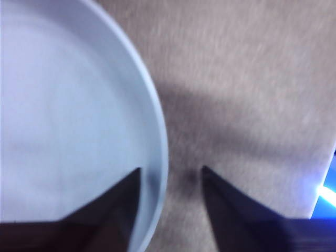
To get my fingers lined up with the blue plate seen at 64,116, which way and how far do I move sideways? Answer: About 0.068 m to the left.
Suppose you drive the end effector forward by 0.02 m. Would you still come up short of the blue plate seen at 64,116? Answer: Yes
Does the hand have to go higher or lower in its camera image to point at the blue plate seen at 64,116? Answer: Up in the wrist-cam view.
